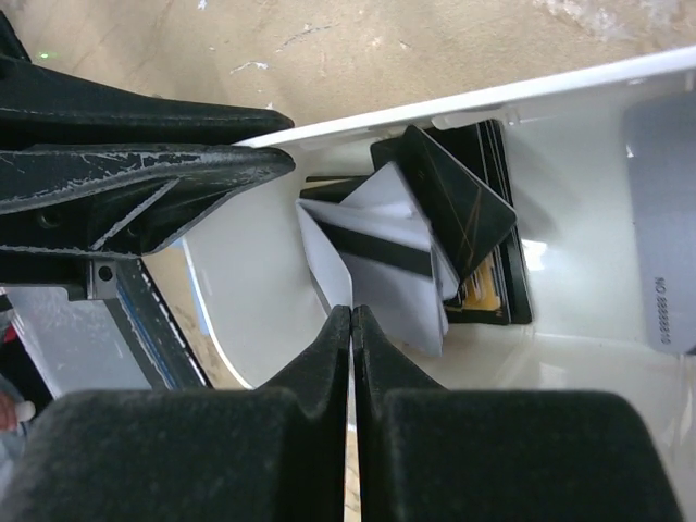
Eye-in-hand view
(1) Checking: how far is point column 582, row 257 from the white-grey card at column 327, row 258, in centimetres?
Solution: About 10.5 cm apart.
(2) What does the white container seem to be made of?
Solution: It seems to be made of smooth, glossy plastic.
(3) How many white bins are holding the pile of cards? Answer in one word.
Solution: One
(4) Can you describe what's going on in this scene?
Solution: A pair of dark gripper jaws reaches over a white container with a jumble of black, white and grey cards inside. Another black gripper seems to be holding the container's rim on the left. The container rests on a worn, tan-coloured surface.
